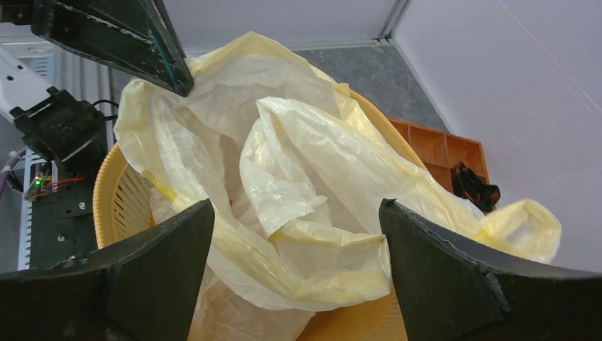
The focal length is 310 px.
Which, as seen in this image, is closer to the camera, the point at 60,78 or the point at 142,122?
the point at 142,122

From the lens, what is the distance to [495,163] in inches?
25.95

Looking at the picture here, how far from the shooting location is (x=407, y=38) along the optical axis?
0.83 metres

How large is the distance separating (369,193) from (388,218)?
0.174 ft

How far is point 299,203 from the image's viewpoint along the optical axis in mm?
163

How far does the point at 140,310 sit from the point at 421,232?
86mm

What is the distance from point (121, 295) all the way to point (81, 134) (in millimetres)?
433

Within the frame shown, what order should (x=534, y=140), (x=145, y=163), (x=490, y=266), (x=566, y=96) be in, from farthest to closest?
(x=534, y=140) → (x=566, y=96) → (x=145, y=163) → (x=490, y=266)

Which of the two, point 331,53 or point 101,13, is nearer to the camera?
point 101,13

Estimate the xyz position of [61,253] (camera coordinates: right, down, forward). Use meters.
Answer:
(-0.340, 0.118, 0.435)

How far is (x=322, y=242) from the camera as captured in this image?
0.508 ft

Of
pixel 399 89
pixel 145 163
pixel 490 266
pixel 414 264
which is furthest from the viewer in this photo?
pixel 399 89

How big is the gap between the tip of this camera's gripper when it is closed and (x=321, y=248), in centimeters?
3.1

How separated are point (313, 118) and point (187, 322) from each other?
12.2 cm

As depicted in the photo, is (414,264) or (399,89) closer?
(414,264)

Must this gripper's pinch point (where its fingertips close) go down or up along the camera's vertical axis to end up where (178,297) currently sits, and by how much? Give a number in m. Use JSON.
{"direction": "down", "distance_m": 0.027}

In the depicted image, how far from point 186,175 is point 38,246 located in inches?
15.78

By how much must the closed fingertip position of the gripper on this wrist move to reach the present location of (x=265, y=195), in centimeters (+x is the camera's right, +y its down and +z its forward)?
(-1.6, -0.4, 1.6)

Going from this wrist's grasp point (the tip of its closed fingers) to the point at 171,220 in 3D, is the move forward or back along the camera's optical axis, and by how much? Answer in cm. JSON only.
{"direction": "back", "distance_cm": 3.8}

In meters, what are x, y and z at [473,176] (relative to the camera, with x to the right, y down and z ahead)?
(0.337, 0.010, 0.590)

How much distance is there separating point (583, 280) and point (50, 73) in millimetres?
765

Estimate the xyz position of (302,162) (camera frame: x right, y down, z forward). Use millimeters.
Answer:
(2, -6, 189)

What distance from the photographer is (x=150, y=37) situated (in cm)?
18.4

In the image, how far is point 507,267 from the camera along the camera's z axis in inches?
2.67

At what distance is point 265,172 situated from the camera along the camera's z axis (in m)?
0.17

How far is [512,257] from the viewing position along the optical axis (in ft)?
0.27

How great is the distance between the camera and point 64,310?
5.6 centimetres
